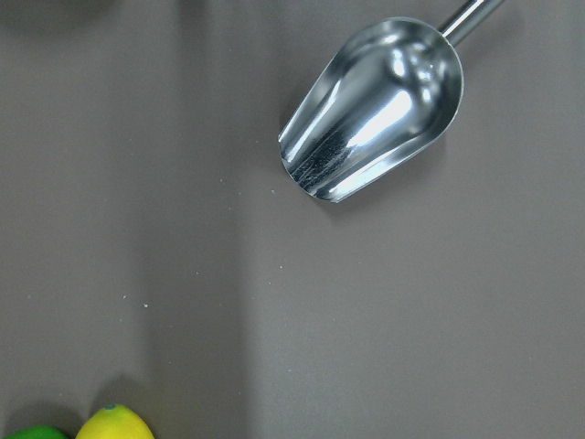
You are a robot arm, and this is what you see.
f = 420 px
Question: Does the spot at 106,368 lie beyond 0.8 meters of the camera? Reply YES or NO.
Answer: NO

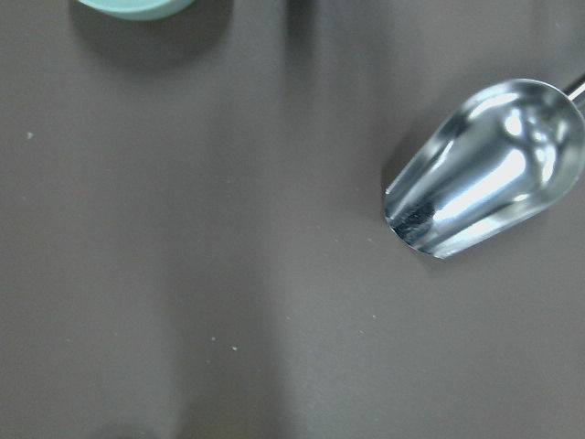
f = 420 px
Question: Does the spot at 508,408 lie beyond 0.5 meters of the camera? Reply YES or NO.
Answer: NO

